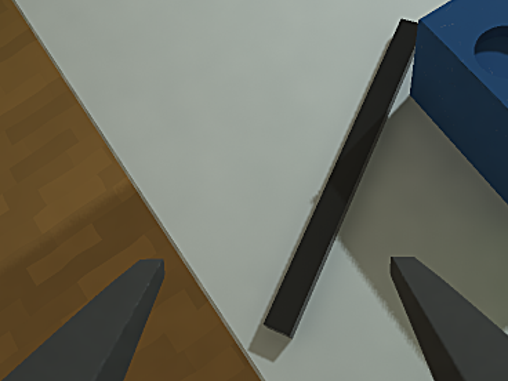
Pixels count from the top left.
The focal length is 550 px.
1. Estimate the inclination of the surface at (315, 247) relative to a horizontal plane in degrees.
0
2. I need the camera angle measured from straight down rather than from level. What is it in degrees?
26
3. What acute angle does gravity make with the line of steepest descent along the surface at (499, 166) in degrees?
0
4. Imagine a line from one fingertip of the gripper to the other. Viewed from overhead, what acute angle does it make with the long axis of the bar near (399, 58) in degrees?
65
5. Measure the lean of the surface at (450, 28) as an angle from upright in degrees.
90
